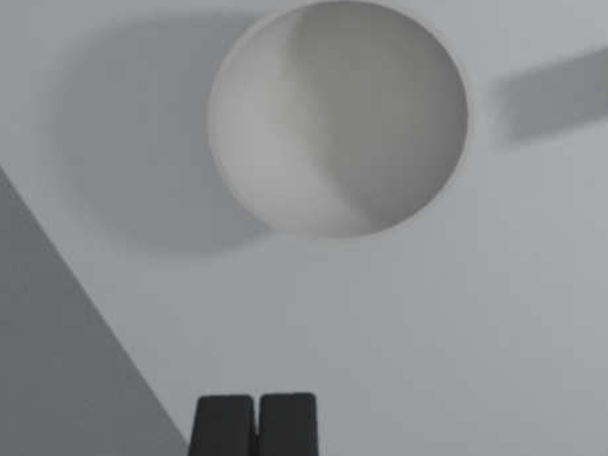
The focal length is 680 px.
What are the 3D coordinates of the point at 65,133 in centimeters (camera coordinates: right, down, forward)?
(-11.1, -4.4, 31.4)

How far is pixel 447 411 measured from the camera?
0.397 metres

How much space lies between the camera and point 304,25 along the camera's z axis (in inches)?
10.90

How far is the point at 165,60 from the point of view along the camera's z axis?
0.297 metres

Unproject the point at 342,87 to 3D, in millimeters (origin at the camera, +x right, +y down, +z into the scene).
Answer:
(17, -62, 298)

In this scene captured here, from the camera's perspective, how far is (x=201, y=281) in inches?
13.94

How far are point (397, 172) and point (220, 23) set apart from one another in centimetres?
10.3

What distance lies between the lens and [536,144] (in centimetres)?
31.6

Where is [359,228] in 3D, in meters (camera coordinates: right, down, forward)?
(0.025, 0.000, 0.306)

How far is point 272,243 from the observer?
343 millimetres

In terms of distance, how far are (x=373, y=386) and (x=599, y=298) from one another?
0.130 m

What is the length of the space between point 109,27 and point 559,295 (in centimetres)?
25.8

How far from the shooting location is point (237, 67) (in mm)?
275

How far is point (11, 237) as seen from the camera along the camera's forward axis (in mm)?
1197

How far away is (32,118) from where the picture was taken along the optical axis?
0.311m
